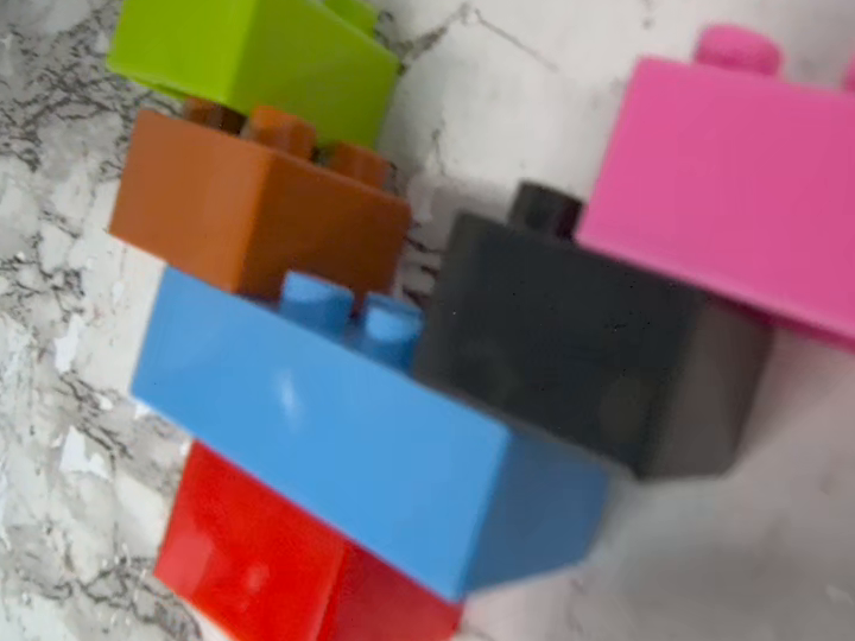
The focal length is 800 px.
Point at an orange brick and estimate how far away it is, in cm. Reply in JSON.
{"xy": [228, 205], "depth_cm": 11.1}
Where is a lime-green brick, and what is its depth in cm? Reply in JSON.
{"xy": [228, 33], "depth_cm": 11.5}
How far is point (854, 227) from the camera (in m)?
0.071
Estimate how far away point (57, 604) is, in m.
0.172
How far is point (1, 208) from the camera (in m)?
0.199
